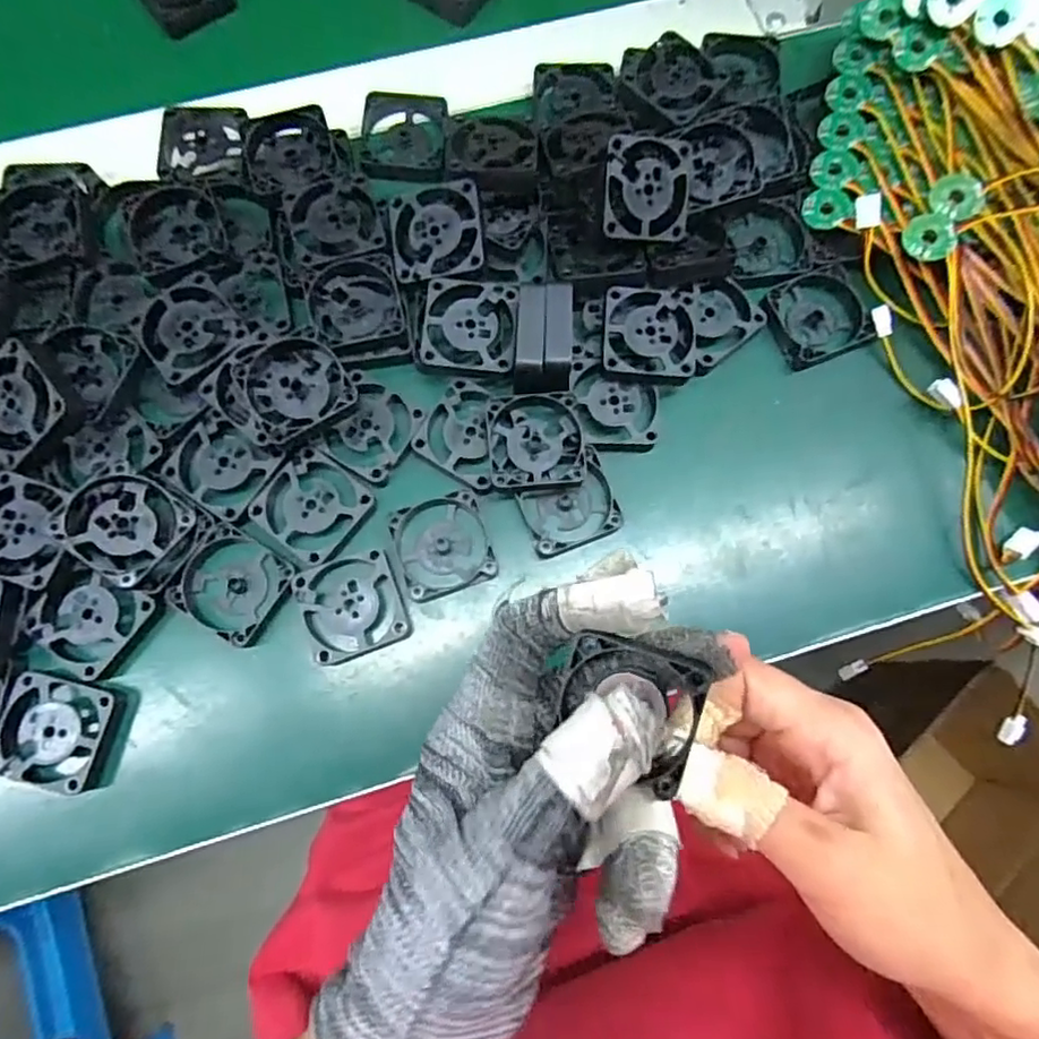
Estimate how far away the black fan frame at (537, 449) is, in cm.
29.0
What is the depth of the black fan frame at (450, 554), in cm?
29.2
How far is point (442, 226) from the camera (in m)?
0.290
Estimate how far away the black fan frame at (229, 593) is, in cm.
28.1
